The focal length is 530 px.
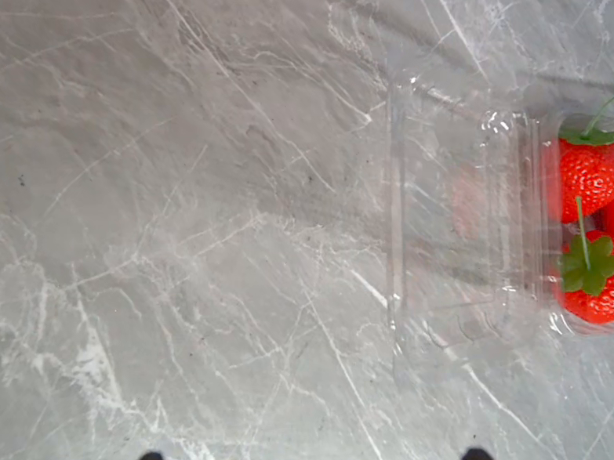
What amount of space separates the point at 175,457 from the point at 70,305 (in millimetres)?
71

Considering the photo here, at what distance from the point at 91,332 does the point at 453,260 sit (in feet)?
0.534

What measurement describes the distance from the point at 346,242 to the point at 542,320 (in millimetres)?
111

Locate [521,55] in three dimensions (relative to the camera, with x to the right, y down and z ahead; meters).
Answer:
(0.114, -0.087, 0.268)

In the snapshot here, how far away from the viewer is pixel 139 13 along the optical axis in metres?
0.218

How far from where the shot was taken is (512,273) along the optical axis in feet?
0.868

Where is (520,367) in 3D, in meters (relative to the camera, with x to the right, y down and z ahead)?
(0.106, 0.063, 0.265)

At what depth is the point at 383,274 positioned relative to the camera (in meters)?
0.246

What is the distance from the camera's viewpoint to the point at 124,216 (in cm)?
21.7

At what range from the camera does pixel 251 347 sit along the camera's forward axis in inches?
9.04

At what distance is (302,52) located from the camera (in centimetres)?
23.7

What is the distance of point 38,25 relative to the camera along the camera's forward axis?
0.208 m

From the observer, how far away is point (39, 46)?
0.208m

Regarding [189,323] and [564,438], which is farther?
[564,438]

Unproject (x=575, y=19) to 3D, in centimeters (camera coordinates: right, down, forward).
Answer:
(14.9, -11.0, 27.8)

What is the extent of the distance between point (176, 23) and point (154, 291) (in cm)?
10.7

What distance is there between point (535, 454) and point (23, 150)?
0.871 feet

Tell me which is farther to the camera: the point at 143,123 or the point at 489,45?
the point at 489,45

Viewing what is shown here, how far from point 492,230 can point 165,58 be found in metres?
0.172

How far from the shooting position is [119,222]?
0.709 feet

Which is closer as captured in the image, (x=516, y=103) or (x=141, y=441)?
(x=141, y=441)
